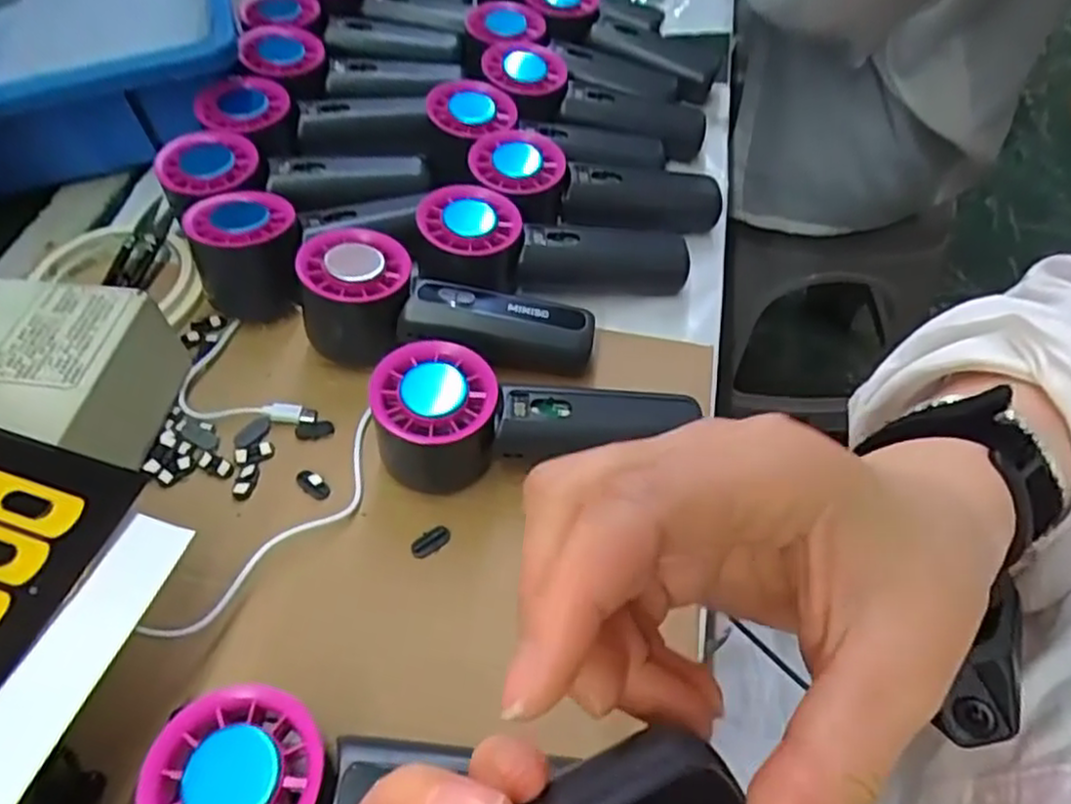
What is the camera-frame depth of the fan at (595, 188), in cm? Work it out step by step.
Opposite edges: (469, 160), (716, 223)
True size across the line of sight ≈ 16.1 cm
Size in the image = √((716 - 469)² + (223 - 160)²) = 255 px
Focal length ≈ 730 px
Distance = focal length × true size / size in the image = 730 × 16.1 / 255 = 46.1 cm
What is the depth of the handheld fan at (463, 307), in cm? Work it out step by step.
Opposite edges: (301, 300), (592, 315)
True size across the line of sight ≈ 15.8 cm
Size in the image = √((592 - 301)² + (315 - 300)²) = 291 px
Distance = focal length × true size / size in the image = 730 × 15.8 / 291 = 39.6 cm
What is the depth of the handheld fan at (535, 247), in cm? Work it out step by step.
Opposite edges: (414, 223), (688, 275)
True size across the line of sight ≈ 16.6 cm
Size in the image = √((688 - 414)² + (275 - 223)²) = 279 px
Distance = focal length × true size / size in the image = 730 × 16.6 / 279 = 43.4 cm
